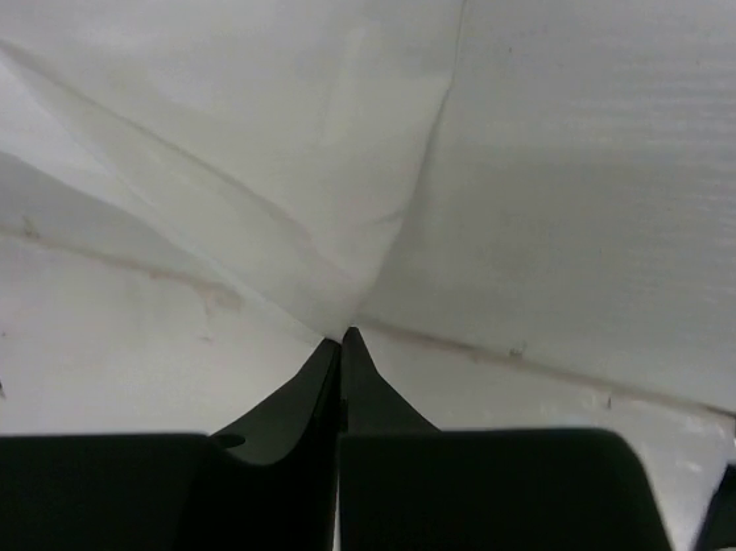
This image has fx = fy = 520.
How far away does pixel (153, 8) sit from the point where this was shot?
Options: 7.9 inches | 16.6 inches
7.9 inches
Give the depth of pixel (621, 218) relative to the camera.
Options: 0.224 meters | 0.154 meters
0.154 meters
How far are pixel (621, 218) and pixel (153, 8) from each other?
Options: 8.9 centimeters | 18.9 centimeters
18.9 centimeters
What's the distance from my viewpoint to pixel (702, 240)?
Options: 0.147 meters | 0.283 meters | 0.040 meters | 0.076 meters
0.147 meters
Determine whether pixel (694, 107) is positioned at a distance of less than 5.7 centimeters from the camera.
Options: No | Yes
No
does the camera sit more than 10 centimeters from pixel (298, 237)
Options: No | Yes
Yes
